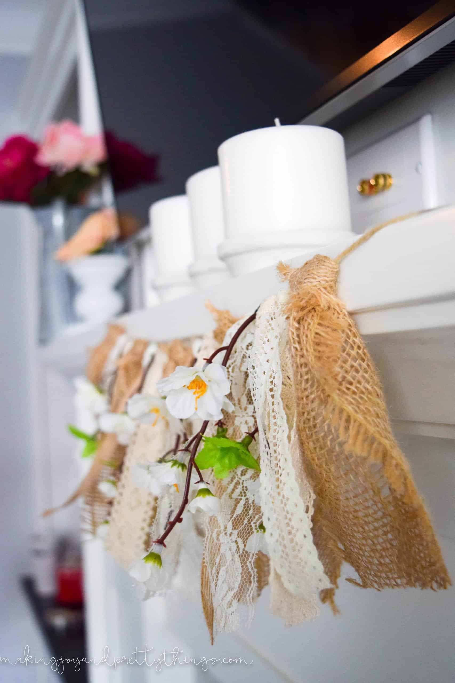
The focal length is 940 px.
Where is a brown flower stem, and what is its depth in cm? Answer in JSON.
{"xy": [199, 440], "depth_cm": 54.3}
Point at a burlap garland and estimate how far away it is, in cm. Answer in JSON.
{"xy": [352, 447], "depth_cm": 46.8}
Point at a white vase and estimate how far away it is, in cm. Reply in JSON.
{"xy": [98, 286], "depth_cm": 136.2}
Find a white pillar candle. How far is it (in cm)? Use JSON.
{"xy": [282, 193], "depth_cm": 61.7}
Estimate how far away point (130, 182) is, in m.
1.152
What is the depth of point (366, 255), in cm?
49.2
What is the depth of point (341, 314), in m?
0.500
